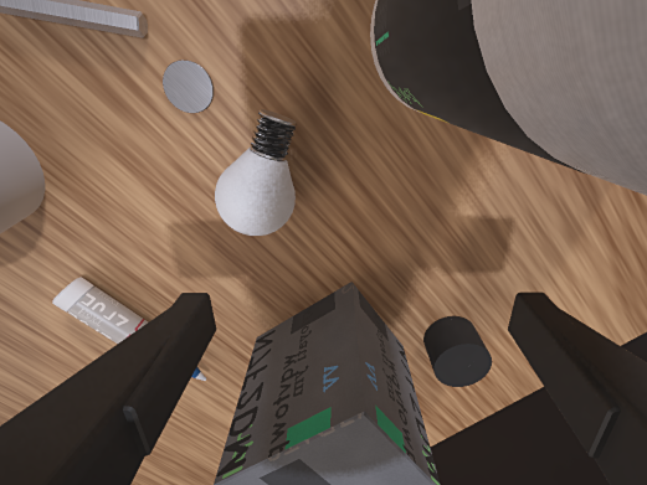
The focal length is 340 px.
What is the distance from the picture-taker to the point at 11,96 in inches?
6.32

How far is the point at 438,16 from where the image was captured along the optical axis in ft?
0.18

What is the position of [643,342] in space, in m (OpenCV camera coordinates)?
(0.445, 0.139, 0.440)

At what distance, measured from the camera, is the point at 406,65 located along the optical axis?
9.0cm

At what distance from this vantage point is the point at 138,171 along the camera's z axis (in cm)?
17.4

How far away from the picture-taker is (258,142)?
0.468ft

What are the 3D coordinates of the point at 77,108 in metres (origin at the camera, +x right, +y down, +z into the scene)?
(-0.113, -0.062, 0.162)

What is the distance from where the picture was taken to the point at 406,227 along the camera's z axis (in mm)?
184

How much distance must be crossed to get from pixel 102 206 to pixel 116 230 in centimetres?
1.4

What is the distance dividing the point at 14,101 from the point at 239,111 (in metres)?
0.10

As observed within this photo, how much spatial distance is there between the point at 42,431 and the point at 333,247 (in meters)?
0.14

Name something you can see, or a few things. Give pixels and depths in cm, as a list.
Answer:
- bottle (579,53): 2.8 cm
- box (328,423): 12.8 cm
- bulb (260,180): 14.2 cm
- cap (456,351): 19.0 cm
- coin (188,86): 15.4 cm
- marker (102,313): 19.5 cm

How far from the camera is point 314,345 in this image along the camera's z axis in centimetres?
17.2

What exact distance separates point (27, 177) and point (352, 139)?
0.15 m

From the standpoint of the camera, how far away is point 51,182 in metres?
0.18
